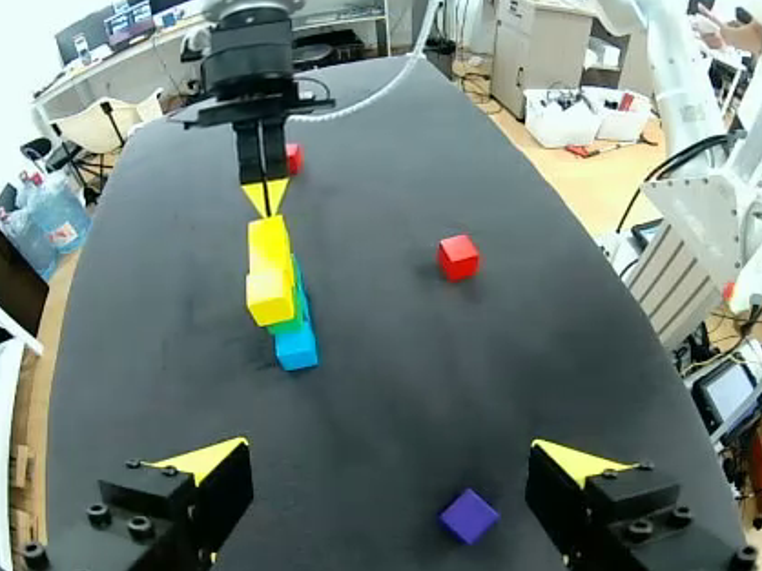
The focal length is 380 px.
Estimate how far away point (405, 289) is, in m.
0.382
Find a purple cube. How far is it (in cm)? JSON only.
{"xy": [469, 517], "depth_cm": 23.4}
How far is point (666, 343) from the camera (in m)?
0.641
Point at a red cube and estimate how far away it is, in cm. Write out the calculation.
Pixel: (456, 250)
Edge pixels: (452, 237), (465, 278)
Apparent span = √((465 − 452)² + (278 − 237)²) = 43 px
True span ≈ 4.3 cm
Distance = focal length × true span / apparent span = 380 × 4.3 / 43 = 38.0 cm
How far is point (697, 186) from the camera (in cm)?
43.6
